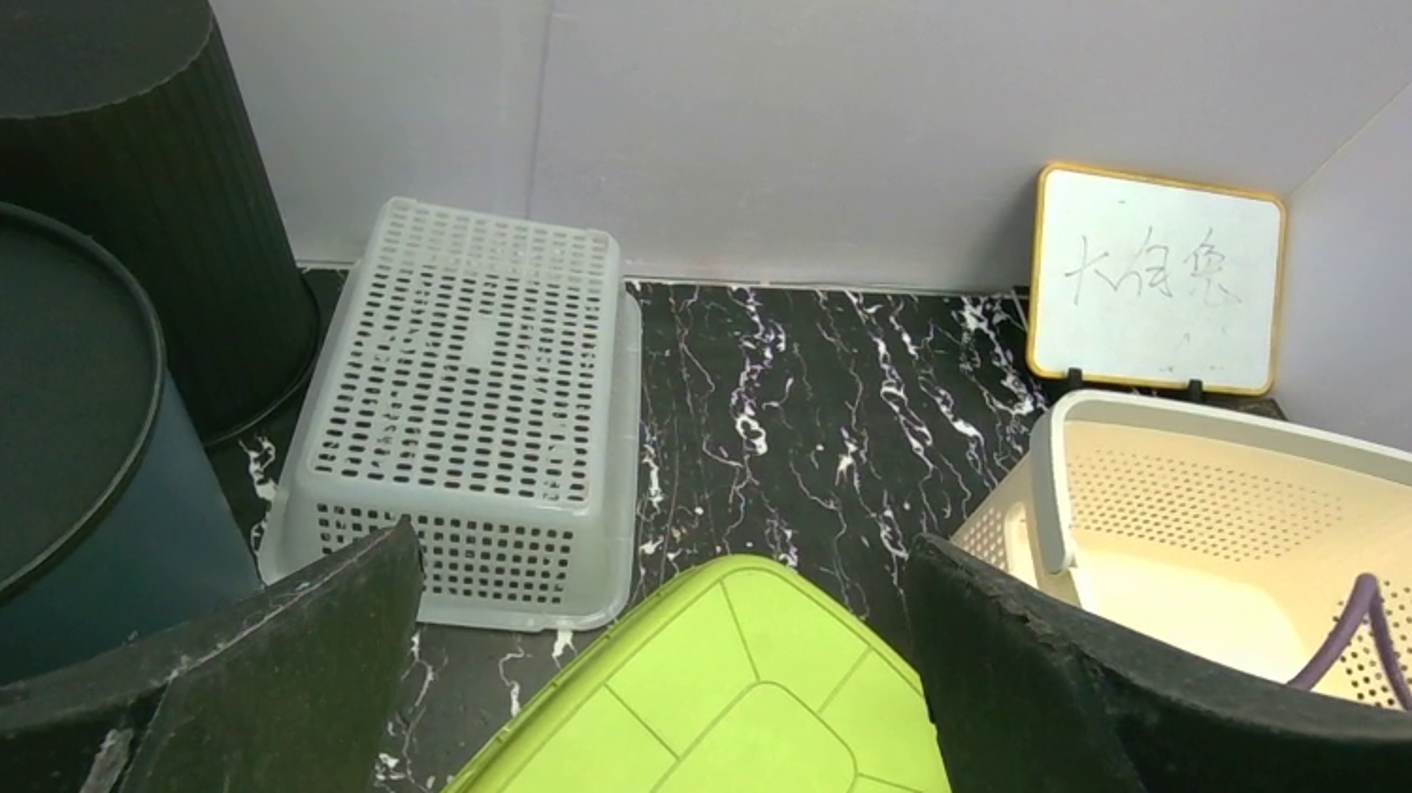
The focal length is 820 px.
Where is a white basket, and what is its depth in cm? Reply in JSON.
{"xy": [470, 417], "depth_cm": 55.2}
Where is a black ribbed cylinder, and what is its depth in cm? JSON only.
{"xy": [65, 112], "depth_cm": 39.7}
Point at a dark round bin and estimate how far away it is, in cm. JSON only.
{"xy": [65, 545], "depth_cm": 30.0}
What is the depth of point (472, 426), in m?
0.55
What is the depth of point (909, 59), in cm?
68.0
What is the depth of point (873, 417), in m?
0.76
